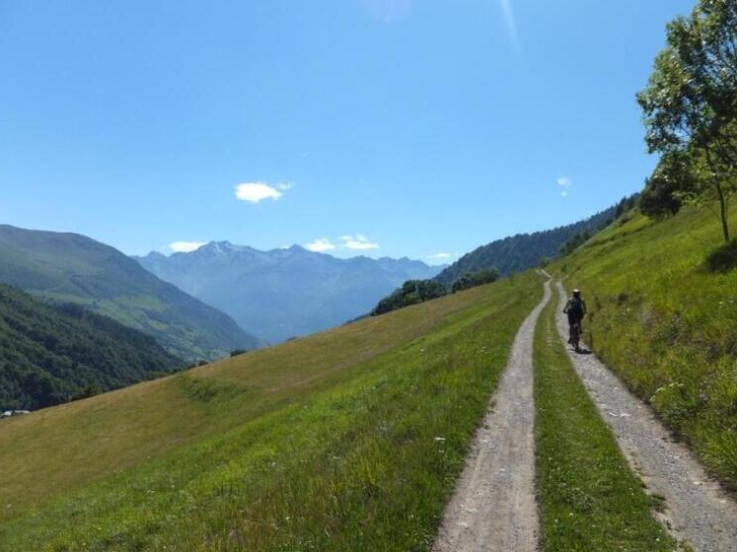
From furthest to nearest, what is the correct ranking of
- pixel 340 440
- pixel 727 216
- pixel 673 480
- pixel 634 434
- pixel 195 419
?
pixel 195 419 → pixel 727 216 → pixel 340 440 → pixel 634 434 → pixel 673 480

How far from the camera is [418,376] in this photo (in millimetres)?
23139

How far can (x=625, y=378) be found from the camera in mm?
19016

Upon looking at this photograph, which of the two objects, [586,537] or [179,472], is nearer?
[586,537]

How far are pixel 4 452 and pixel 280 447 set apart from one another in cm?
5780

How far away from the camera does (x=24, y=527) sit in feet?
89.5

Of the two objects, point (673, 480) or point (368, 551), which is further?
point (673, 480)

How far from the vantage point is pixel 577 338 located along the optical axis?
28.0 meters

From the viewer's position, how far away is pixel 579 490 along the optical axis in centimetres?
960

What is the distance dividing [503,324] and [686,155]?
17.1 meters

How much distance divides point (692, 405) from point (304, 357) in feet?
185

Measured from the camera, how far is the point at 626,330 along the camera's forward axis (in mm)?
23276

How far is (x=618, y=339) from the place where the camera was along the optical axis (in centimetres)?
2346

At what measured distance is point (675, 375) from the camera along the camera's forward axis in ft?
49.0

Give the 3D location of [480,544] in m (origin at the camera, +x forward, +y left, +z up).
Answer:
(8.20, -1.97, -4.72)

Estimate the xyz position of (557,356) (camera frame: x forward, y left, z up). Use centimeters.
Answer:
(2528, -1029, -437)

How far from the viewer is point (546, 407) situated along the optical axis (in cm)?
1585

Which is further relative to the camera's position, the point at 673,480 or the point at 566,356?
the point at 566,356

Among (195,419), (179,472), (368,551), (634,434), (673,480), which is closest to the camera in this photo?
(368,551)

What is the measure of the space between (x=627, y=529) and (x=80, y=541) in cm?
1740

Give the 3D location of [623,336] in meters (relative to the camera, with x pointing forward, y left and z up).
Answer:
(23.07, -12.66, -3.03)

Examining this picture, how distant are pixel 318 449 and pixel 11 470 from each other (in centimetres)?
5187

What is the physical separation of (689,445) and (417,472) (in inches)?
289
